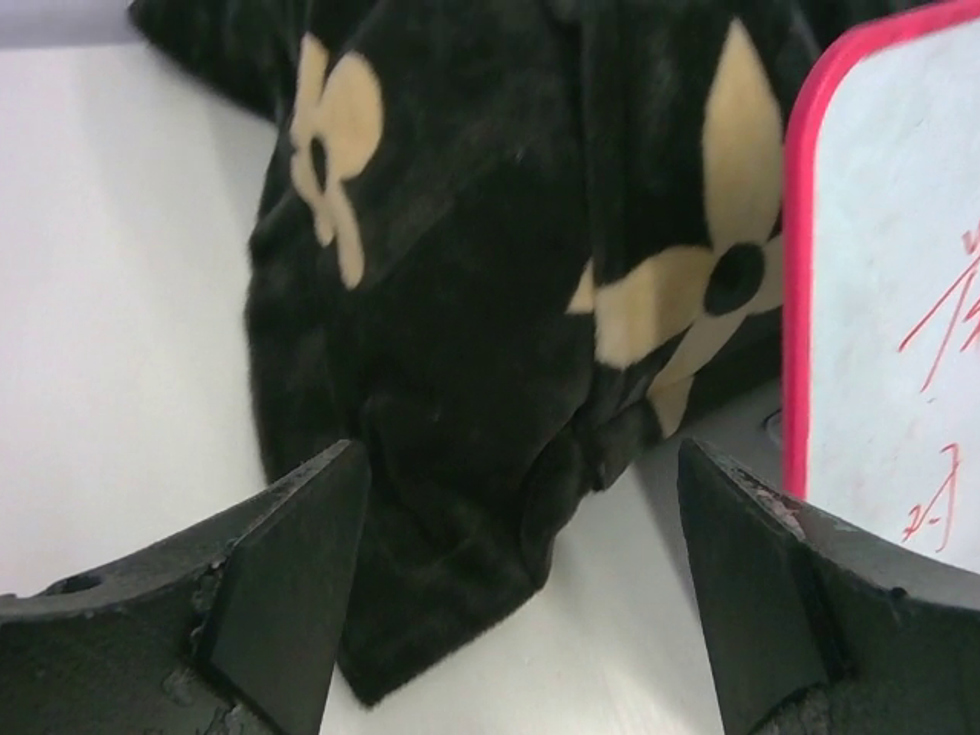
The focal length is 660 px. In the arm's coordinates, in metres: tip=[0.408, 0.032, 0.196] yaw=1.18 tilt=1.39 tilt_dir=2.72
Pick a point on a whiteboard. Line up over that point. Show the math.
Whiteboard: at (976, 215)
Spot straight below the gripper: (463, 592)
Gap right in the picture ≈ 0.138 m
Gap up in the picture ≈ 0.080 m
Picture right, in the arm's axes = (cos(yaw), sin(yaw)) = (cos(1.18), sin(1.18)) = (0.381, 0.925)
Picture up, in the arm's axes = (-sin(yaw), cos(yaw)) = (-0.925, 0.381)
Move = gap right × picture right + gap up × picture up = 0.138 × (0.381, 0.925) + 0.080 × (-0.925, 0.381) = (-0.021, 0.158) m
Goal = tip + move = (0.408, 0.032) + (-0.021, 0.158) = (0.387, 0.190) m
Distance to move = √((-0.021)² + 0.158²) = 0.159 m
Lined up to begin with (within 0.02 m)? 0.159 ≥ 0.02, so no
